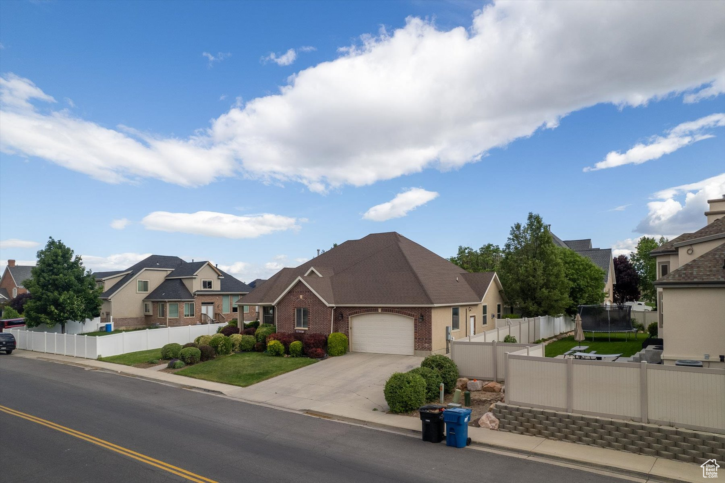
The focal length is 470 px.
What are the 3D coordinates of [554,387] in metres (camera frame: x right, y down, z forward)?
(5.37, 4.09, 13.05)

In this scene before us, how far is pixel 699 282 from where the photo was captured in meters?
16.1

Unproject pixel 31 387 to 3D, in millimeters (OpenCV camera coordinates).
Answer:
(-15066, 6631, 21172)

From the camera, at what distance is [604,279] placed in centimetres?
5156

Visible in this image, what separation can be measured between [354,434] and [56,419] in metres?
9.82

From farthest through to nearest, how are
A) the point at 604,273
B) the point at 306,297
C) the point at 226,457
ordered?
the point at 604,273 > the point at 306,297 > the point at 226,457

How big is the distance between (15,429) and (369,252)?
24504 mm

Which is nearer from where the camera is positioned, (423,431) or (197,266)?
(423,431)

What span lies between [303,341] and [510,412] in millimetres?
16015

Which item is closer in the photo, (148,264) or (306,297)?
(306,297)

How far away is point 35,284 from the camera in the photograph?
3638 centimetres

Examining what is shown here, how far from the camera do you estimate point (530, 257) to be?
38.2 meters

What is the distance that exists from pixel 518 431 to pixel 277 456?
675 centimetres

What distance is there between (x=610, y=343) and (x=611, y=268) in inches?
1251

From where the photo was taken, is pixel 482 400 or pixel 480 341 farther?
pixel 480 341

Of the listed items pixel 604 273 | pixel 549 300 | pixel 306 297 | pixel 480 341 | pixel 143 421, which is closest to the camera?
pixel 143 421

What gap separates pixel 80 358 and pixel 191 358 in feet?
36.0

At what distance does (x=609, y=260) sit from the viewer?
6012 centimetres

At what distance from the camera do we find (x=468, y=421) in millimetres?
12391

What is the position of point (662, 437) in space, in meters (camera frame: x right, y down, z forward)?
(7.23, 4.71, 11.20)

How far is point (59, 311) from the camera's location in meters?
36.4

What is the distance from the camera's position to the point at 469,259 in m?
65.3

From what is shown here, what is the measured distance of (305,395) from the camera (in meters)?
18.7
